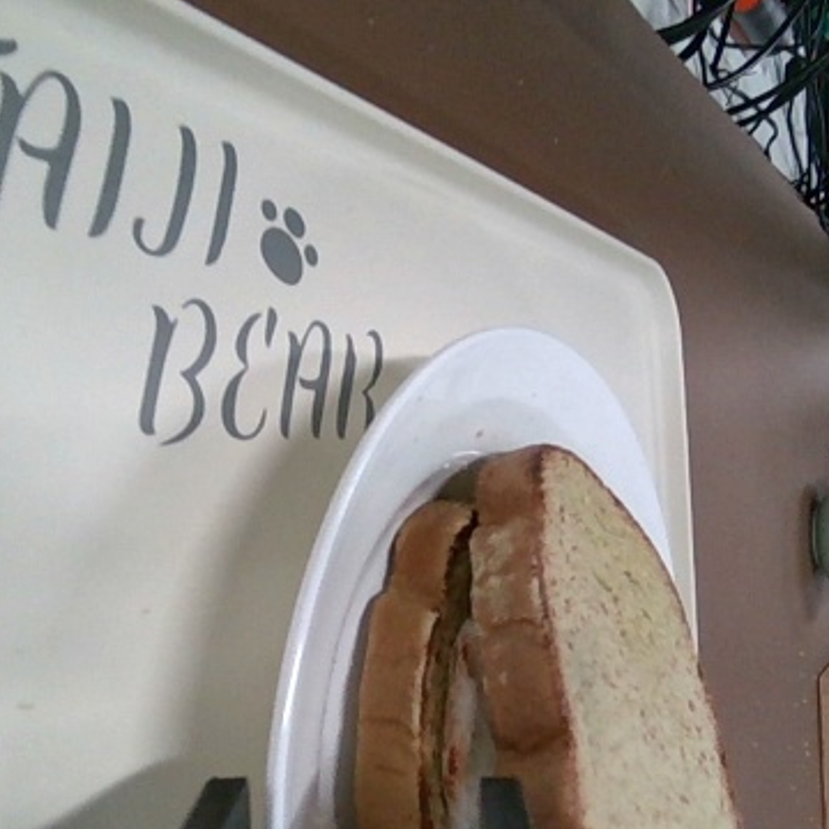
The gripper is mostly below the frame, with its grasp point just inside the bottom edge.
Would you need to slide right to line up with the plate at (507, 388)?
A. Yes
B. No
A.
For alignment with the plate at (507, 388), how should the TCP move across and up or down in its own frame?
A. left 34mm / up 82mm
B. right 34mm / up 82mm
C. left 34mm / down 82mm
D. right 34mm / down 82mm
B.
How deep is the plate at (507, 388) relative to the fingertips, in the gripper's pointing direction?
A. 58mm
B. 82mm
B.
